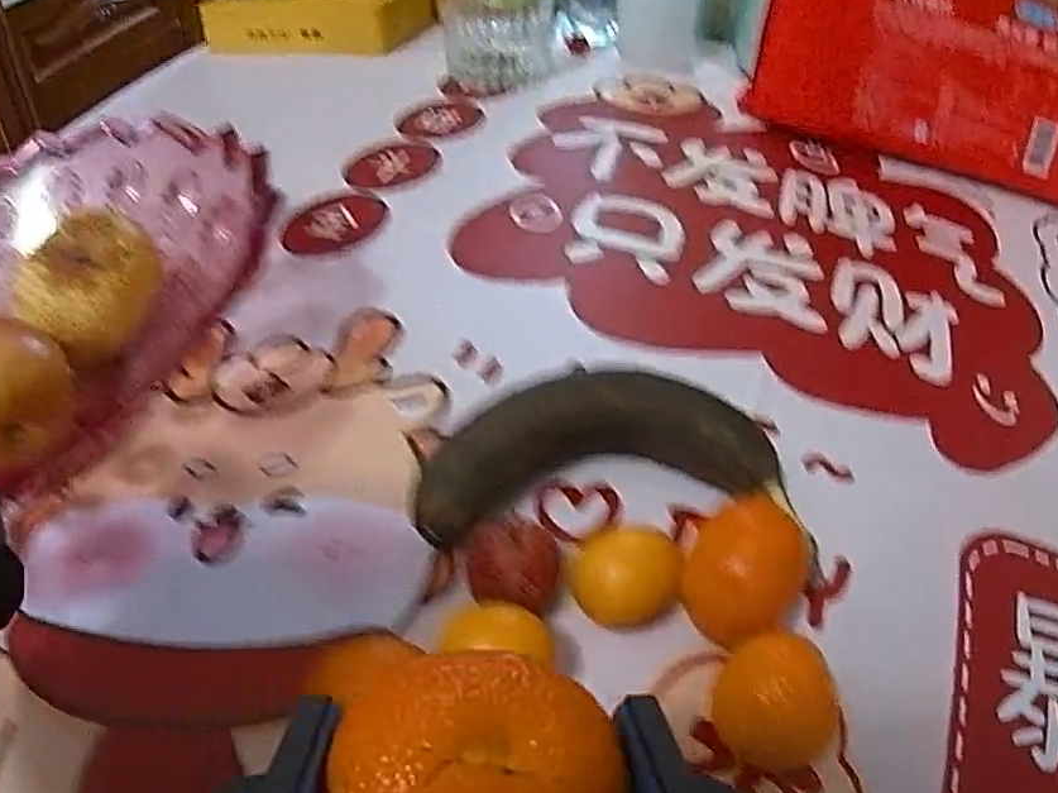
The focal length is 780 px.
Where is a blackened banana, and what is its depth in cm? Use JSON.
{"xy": [534, 433], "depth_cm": 26.6}
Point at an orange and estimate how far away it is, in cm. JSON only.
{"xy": [477, 775], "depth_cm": 9.1}
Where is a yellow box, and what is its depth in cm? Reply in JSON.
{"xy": [336, 10], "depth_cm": 51.5}
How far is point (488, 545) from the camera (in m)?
0.241
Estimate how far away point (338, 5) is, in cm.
51.2
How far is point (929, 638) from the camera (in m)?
0.240
